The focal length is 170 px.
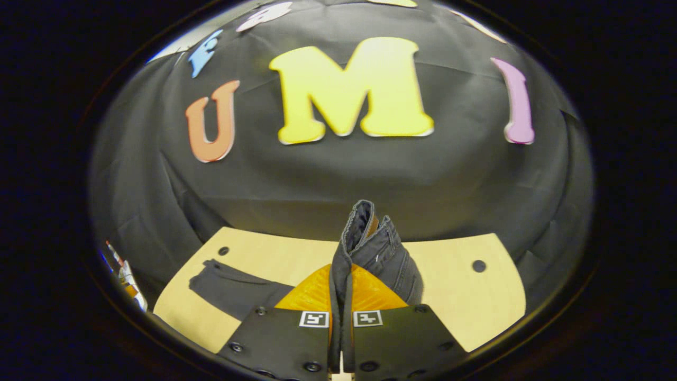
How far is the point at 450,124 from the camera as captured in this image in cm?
31.3

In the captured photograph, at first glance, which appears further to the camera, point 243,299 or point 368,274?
point 243,299

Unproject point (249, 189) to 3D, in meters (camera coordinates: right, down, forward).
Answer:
(-0.291, -0.021, 0.494)

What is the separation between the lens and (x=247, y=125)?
380 mm

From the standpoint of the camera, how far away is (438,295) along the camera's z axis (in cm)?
31.1

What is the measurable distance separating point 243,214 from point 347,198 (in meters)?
0.412

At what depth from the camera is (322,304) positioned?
0.080 metres

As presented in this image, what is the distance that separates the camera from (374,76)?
0.947 feet

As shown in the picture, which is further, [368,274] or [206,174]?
[206,174]

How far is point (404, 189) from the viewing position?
16.62 inches

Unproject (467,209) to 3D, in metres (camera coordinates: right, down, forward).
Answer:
(0.423, 0.054, 0.443)

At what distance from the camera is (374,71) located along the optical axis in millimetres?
281

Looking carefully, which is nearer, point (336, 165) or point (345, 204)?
point (336, 165)

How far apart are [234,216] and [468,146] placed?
0.841 meters

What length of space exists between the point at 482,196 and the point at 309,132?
57.3cm

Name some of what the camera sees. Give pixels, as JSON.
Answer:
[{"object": "lifted waist", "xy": [369, 241]}]

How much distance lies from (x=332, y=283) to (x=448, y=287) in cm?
43.0

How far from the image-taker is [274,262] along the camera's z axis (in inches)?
19.25
